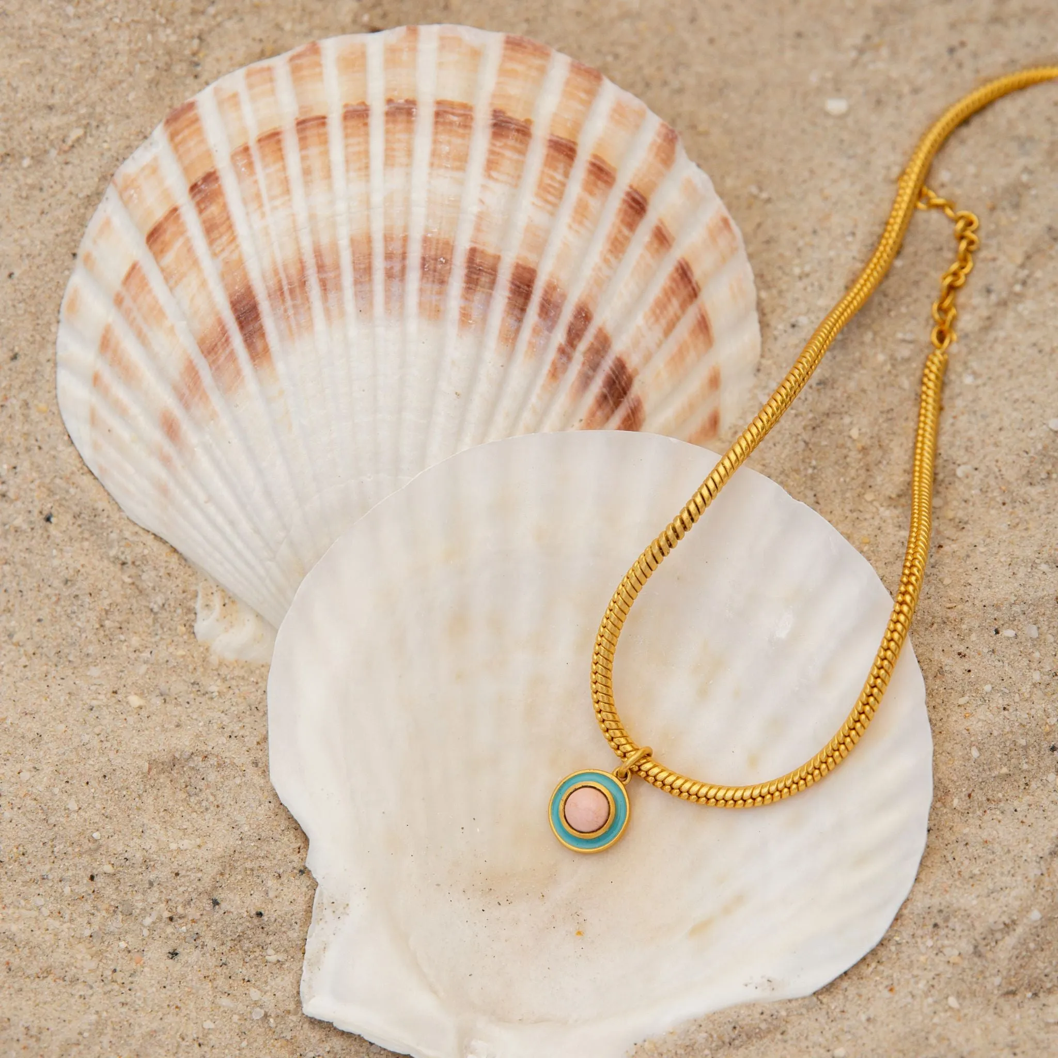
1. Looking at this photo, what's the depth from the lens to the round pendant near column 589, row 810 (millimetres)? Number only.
241
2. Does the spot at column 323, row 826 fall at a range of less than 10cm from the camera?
Nope.
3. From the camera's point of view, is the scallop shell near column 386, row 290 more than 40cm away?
Nope.
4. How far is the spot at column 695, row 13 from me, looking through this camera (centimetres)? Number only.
30.3
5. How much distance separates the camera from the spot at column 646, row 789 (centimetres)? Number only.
24.9
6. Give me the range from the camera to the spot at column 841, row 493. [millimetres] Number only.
271
